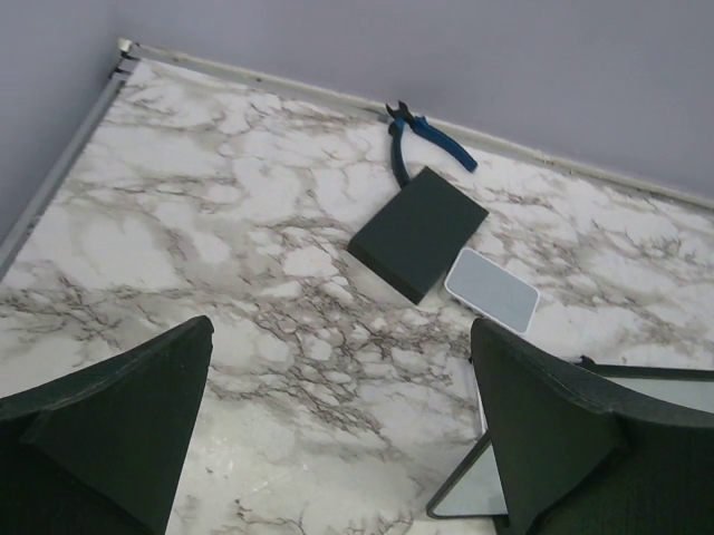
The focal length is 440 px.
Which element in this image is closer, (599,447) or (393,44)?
(599,447)

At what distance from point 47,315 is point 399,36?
19.55 inches

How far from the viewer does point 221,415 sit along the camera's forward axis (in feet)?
1.228

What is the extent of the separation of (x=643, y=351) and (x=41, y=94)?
730 mm

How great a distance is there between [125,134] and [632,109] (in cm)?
65.7

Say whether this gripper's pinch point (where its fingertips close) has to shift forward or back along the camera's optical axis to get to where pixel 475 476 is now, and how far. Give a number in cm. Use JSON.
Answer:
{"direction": "forward", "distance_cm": 16.3}

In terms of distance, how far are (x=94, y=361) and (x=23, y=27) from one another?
0.325 metres

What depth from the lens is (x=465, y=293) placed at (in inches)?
18.58

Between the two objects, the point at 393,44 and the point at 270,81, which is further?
the point at 270,81

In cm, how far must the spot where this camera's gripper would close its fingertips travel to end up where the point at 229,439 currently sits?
27.0

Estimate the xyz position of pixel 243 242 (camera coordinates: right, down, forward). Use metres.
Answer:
(-0.124, -0.032, 0.462)

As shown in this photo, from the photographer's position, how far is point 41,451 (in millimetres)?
69

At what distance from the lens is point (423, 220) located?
1.650 ft

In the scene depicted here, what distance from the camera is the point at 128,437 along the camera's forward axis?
9.5cm

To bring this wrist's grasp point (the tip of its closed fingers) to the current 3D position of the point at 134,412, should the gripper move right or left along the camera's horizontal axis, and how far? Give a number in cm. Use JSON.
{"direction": "left", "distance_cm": 4.4}

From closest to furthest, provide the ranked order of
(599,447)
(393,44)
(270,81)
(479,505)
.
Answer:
(599,447) → (479,505) → (393,44) → (270,81)

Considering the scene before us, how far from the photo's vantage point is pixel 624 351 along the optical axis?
511 millimetres

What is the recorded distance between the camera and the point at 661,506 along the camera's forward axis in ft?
0.198

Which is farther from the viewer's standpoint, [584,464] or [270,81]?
[270,81]

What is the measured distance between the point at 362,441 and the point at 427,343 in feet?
0.400

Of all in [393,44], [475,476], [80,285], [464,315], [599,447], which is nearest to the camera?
[599,447]

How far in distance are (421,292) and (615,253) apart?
31.8 centimetres

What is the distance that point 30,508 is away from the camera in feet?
0.223

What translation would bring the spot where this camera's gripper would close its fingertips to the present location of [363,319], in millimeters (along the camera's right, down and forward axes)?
(9, 29, 302)

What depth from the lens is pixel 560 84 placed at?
0.579 metres

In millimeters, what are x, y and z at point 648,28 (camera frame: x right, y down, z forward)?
(336, -285, 504)

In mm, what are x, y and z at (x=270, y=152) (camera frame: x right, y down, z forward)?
(-110, -148, 533)
